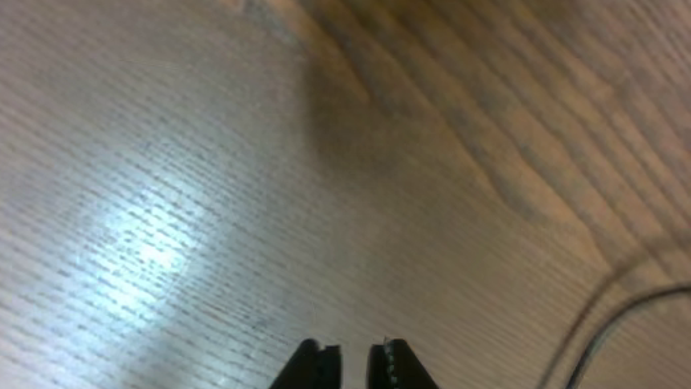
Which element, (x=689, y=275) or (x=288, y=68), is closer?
(x=288, y=68)

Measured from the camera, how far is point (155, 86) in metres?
0.167

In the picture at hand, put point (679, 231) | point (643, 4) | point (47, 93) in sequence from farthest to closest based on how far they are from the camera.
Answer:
1. point (679, 231)
2. point (643, 4)
3. point (47, 93)

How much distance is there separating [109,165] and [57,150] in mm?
19

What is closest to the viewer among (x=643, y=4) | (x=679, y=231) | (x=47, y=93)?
(x=47, y=93)

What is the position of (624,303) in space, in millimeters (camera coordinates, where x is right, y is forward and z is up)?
(151, 226, -59)

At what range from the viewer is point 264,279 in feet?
0.632

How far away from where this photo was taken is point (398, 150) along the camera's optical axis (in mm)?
187

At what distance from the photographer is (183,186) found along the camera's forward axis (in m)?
0.178

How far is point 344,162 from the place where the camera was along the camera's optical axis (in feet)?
0.607

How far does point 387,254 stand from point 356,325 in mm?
39

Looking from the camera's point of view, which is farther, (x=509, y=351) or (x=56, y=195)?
(x=509, y=351)

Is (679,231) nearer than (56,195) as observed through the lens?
No

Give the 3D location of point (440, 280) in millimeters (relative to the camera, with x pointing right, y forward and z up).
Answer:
(46, 206, -42)

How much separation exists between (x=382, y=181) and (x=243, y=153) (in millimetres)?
60

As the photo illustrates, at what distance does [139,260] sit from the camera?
183 millimetres

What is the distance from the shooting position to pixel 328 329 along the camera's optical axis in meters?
0.204

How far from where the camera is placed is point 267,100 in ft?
0.572

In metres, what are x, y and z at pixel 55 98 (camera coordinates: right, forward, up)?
(-0.108, 0.163, 0.035)

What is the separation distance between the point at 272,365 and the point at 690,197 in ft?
0.746

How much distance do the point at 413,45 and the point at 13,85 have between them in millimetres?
151

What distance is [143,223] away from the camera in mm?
179

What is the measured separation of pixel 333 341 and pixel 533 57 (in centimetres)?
15.8
